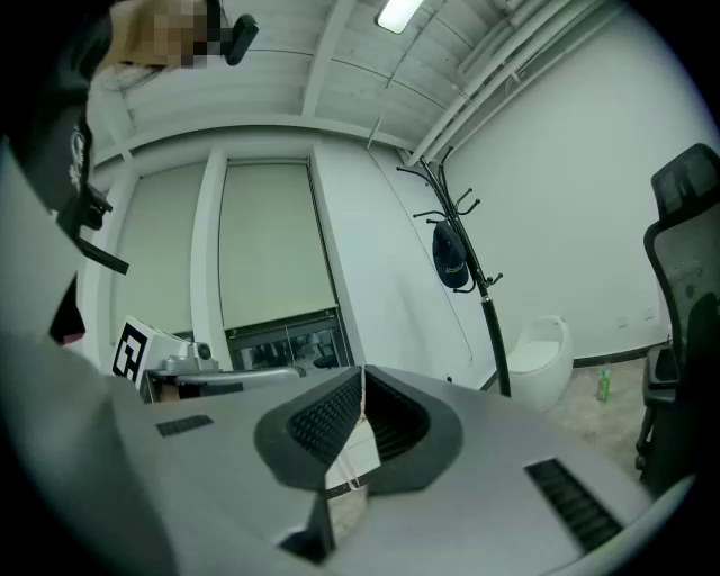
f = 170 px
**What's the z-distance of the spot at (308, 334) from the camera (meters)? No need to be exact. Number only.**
1.12

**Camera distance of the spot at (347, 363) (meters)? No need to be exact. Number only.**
1.16

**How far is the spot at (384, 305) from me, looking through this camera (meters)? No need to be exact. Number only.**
1.08

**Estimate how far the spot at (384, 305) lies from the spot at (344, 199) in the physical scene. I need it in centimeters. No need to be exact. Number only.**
83

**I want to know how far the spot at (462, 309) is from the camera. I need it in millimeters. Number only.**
1385

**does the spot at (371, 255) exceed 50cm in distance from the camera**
Yep.

